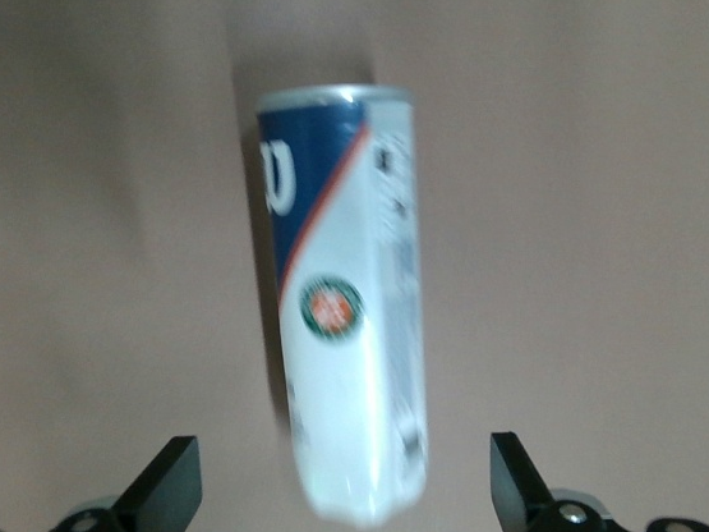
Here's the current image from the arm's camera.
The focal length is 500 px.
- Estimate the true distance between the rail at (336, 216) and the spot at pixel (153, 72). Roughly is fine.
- The camera can't see the rail from here.
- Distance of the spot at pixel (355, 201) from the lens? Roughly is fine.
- 22 centimeters
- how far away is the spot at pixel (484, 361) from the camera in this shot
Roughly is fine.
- 31 centimeters
